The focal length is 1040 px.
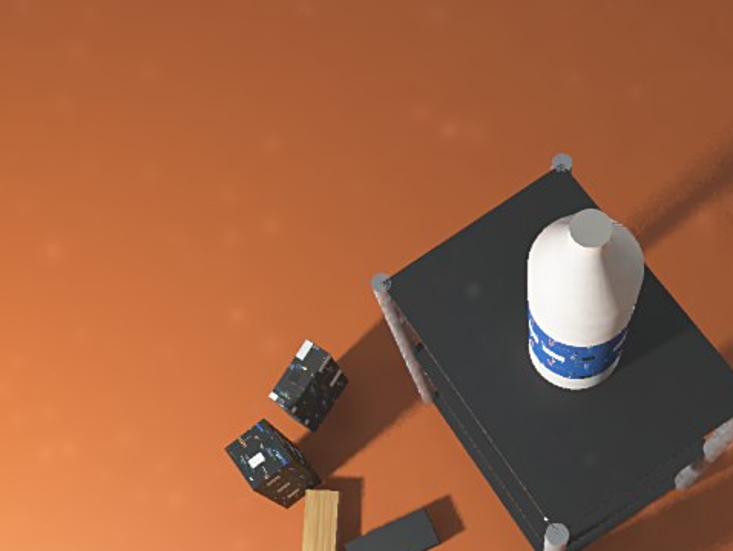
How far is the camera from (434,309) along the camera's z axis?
1071 mm

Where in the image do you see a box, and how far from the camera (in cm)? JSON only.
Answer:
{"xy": [393, 544], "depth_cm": 150.4}

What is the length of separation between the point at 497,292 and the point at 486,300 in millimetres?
13

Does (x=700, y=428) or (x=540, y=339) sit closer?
(x=540, y=339)

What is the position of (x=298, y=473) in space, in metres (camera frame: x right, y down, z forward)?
(-0.095, 0.276, 1.453)

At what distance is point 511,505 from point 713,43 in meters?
0.82

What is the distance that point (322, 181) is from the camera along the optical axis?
1.74 m

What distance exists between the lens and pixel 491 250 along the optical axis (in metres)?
1.08

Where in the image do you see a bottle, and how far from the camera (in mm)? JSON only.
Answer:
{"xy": [581, 296], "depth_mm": 791}

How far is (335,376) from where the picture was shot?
1.54m

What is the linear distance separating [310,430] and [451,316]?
59.7 centimetres

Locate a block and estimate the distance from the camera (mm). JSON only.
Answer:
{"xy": [321, 531], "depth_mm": 1523}

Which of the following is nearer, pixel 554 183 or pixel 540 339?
pixel 540 339

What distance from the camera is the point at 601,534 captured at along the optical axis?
1.48 meters

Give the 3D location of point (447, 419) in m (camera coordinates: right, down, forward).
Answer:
(0.120, 0.216, 1.567)

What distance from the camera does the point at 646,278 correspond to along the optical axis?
104.9 cm

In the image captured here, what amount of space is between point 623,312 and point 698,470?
598 millimetres

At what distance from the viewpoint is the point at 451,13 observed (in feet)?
5.95

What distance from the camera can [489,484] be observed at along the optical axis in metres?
1.53
